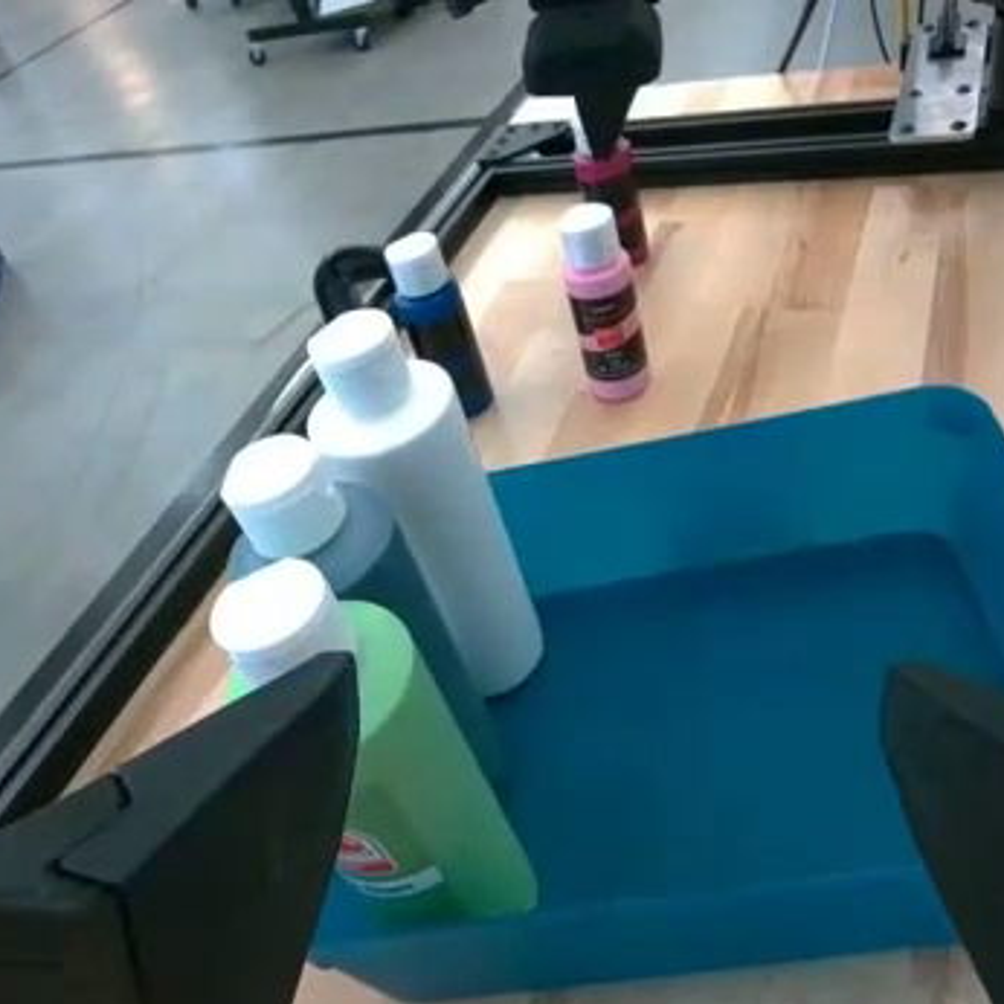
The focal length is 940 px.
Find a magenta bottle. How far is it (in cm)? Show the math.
Position in the image: (602, 291)
Opposite edges: (584, 204), (621, 397)
Span in the image = sqrt((621 - 584)**2 + (397 - 204)**2) = 197 px
True span ~ 10.1 cm
Depth = focal length * true span / span in the image = 940 * 10.1 / 197 = 48.2 cm
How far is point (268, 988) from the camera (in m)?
0.08
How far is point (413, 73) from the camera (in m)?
3.65
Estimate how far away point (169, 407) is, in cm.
235.6
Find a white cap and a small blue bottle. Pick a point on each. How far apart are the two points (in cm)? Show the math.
White cap: pixel (280, 494), depth ~ 24.0 cm
Small blue bottle: pixel (428, 303), depth ~ 47.6 cm
Gap in the image plane ~ 10.6 cm
Depth gap = 47.6 - 24.0 = 23.6 cm
Straight-line distance = sqrt(gap in the image plane**2 + depth gap**2) = sqrt(10.6**2 + 23.6**2) = 25.9 cm
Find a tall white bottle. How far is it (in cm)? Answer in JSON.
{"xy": [390, 430], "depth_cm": 29.0}
